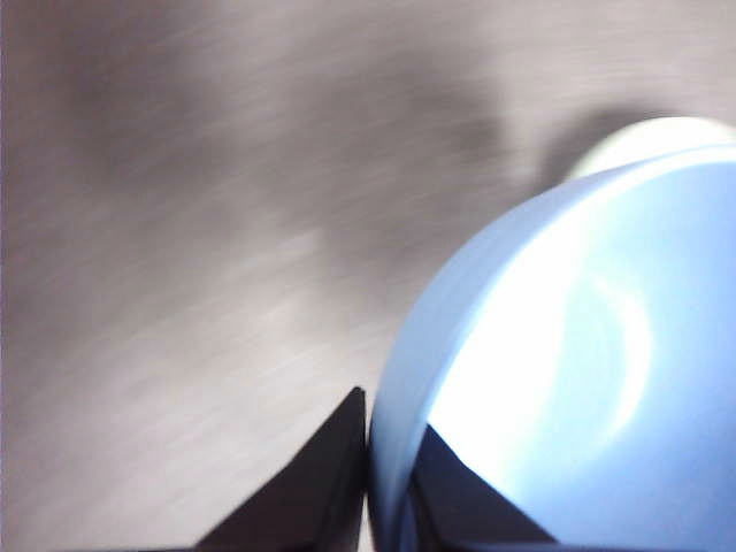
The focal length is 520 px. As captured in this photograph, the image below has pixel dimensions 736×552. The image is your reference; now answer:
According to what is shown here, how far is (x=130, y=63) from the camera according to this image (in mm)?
207

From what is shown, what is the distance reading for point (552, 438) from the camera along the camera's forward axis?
0.16 metres

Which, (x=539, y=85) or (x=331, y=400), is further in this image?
(x=539, y=85)

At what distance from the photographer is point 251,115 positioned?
0.23 meters

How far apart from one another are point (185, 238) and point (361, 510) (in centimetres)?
14.7

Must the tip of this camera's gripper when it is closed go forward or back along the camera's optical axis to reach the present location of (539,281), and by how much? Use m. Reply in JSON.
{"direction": "forward", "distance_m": 0.032}

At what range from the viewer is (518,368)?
0.16 metres

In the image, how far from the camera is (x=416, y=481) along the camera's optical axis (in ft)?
0.27

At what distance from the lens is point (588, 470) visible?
0.16 m

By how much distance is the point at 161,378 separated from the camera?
0.21 m

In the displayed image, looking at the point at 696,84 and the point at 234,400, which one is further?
the point at 696,84

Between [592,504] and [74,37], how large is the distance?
243mm

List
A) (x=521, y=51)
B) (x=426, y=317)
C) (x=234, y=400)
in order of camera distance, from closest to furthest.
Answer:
(x=426, y=317) < (x=234, y=400) < (x=521, y=51)

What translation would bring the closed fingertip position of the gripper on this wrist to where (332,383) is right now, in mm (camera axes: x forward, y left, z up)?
(119, 21, -20)

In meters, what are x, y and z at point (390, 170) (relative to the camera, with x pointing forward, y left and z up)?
(0.251, -0.007, 0.051)

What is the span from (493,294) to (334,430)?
0.136 ft

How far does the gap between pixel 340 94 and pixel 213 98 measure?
5.7 cm

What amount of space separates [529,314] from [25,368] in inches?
7.22

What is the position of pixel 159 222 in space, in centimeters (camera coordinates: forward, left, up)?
(21.3, 8.8, 2.2)

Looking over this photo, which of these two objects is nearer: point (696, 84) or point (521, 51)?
point (521, 51)

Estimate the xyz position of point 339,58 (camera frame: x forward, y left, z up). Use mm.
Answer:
(240, 17, 100)

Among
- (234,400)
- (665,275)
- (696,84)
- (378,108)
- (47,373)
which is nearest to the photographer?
(665,275)

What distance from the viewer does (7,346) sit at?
0.19m

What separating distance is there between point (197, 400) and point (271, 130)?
12.0cm

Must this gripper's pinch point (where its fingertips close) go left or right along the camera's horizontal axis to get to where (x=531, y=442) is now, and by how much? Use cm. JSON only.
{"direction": "right", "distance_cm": 4.6}

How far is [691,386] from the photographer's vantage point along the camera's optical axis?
0.16 metres

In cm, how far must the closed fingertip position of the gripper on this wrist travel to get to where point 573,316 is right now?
7.3
